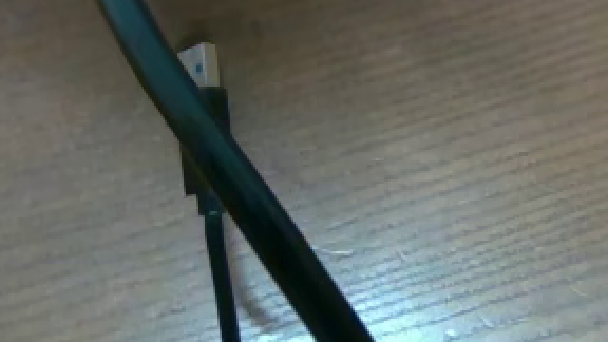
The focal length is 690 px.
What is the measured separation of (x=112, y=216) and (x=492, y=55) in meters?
0.12

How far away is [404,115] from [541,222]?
5.5cm

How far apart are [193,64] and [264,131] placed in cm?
2.6

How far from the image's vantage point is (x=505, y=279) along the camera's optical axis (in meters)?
0.21

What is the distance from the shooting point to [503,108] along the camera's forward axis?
20.3 centimetres

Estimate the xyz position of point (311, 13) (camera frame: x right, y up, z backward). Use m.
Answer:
(0.003, 0.045, -0.201)

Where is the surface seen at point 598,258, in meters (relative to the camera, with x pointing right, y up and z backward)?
(0.094, -0.028, -0.207)

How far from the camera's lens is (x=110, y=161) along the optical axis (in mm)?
204

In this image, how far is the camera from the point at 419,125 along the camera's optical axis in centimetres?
20.3

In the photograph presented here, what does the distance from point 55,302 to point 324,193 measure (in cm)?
7.9

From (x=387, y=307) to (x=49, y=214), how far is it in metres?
0.10

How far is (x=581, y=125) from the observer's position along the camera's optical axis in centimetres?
20.4

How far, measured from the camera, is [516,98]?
203 millimetres

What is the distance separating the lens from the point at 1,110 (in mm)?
202

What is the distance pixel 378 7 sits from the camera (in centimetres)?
20.1

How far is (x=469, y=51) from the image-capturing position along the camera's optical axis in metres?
0.20

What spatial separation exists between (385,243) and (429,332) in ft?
0.10

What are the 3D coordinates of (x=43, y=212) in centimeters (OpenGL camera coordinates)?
(-6.8, -1.1, -20.4)
